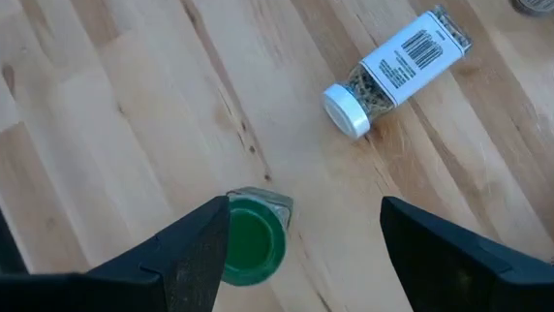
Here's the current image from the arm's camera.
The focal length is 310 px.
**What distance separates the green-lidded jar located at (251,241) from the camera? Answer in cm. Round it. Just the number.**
16

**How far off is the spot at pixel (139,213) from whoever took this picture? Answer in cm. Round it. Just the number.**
27

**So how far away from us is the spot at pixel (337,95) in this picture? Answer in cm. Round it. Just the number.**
22

